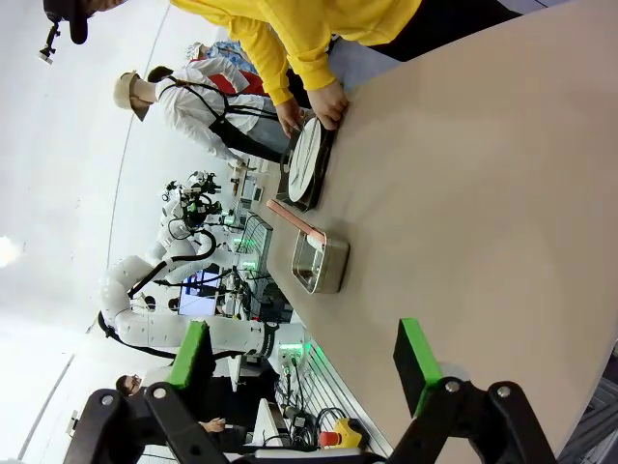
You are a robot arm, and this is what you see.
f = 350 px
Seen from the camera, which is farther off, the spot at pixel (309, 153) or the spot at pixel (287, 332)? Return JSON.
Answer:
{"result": "spot at pixel (287, 332)"}
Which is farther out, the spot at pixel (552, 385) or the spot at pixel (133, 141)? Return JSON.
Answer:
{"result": "spot at pixel (133, 141)"}
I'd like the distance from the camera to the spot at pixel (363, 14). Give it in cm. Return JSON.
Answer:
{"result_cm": 67}
